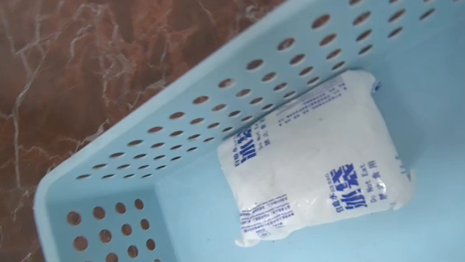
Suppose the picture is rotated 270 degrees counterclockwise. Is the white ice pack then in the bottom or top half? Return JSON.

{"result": "bottom"}

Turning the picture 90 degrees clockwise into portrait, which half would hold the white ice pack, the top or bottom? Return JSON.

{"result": "bottom"}

